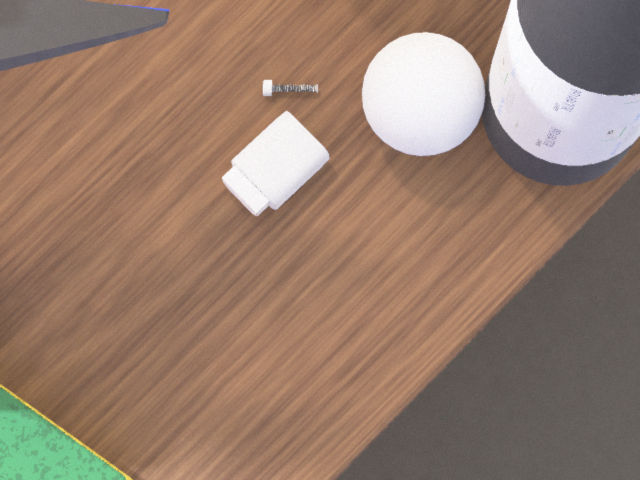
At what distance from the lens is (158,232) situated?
744mm

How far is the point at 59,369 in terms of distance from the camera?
73.2cm

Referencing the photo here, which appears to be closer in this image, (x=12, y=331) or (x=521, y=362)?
(x=12, y=331)

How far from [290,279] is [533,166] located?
12.5 cm

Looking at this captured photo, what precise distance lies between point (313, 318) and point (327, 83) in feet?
0.376

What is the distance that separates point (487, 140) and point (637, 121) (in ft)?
0.373

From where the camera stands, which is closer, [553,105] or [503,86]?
[553,105]

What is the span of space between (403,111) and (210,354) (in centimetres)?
14.5

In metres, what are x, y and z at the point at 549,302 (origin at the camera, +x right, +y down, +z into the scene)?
(0.201, 0.055, 1.376)

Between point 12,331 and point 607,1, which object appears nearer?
point 607,1

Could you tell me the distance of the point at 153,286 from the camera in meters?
0.739

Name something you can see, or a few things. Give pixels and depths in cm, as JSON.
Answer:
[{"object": "plug", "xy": [275, 165], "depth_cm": 73.1}, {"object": "ball", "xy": [423, 94], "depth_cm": 69.8}]

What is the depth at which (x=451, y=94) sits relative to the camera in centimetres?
70.0

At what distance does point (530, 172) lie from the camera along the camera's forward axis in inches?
28.98

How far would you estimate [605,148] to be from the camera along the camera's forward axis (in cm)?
68.1

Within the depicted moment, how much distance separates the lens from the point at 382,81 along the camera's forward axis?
27.79 inches

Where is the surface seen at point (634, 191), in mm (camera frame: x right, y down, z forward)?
(279, -43, 1395)

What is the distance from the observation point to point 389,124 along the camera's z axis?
2.324 ft
